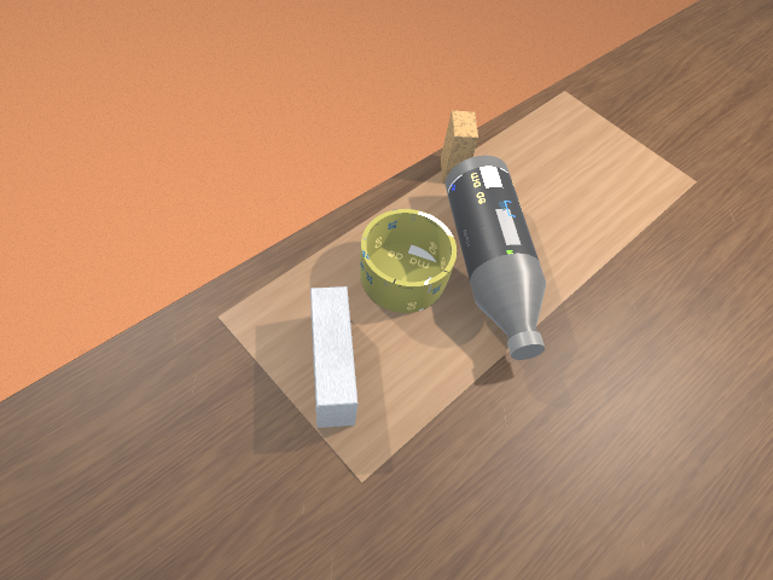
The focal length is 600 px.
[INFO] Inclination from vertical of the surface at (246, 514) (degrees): 90
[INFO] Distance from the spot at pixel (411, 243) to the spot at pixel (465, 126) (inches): 5.3
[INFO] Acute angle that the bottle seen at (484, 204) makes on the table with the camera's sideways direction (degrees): 82
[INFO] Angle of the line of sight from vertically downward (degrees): 33
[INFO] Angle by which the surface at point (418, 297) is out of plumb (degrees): 2
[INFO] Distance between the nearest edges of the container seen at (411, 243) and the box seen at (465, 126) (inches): 3.6
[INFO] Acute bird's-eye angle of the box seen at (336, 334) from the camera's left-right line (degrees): 84
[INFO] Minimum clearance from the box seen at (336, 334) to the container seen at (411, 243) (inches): 1.1
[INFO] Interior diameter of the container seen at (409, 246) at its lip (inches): 3.1
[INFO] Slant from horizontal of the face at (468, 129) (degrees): 1
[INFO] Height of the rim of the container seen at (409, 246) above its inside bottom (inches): 1.8
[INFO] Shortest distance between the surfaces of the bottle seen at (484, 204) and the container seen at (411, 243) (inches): 0.5
